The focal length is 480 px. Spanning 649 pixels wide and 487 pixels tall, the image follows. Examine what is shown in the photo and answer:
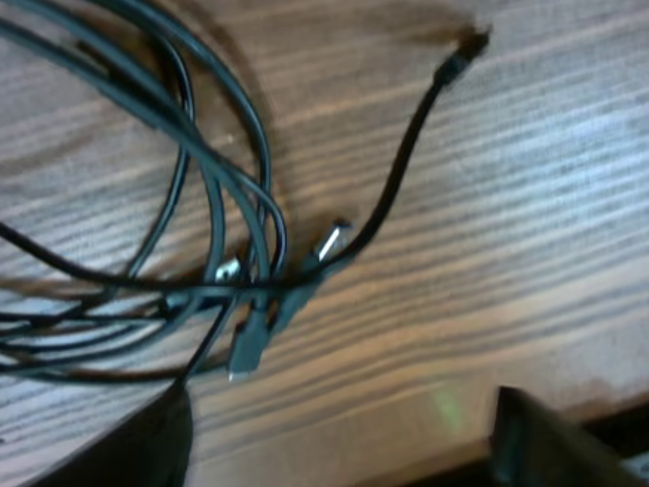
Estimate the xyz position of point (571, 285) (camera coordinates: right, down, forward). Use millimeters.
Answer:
(108, 19, 205)

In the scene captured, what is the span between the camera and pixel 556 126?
15.9cm

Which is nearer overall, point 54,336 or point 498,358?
point 54,336

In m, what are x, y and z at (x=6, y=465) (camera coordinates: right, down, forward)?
(-0.136, 0.095, 0.214)

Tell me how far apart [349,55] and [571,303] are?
152 millimetres

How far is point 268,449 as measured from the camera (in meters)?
0.24

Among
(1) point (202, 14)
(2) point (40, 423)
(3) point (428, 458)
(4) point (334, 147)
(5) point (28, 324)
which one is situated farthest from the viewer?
(3) point (428, 458)

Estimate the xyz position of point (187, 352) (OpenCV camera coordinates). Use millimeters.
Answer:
(-53, 43, 193)

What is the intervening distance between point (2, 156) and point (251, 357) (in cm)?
10.9

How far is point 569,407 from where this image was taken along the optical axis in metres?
0.26

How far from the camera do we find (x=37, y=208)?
0.490ft

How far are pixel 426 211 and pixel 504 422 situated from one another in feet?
0.30

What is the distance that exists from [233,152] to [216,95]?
0.02 metres

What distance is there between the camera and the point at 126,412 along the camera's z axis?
8.13 inches

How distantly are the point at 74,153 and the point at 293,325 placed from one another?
98 millimetres

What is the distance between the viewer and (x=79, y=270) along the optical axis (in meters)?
0.16

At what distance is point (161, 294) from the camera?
172mm

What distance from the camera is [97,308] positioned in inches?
6.81

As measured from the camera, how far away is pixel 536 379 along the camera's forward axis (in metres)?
0.24

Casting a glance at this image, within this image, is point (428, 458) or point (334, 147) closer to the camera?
point (334, 147)

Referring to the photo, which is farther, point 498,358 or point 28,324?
point 498,358

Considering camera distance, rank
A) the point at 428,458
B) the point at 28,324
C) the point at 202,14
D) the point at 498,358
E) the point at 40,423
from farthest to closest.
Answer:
the point at 428,458 → the point at 498,358 → the point at 40,423 → the point at 28,324 → the point at 202,14

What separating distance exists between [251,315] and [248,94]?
8.3 centimetres
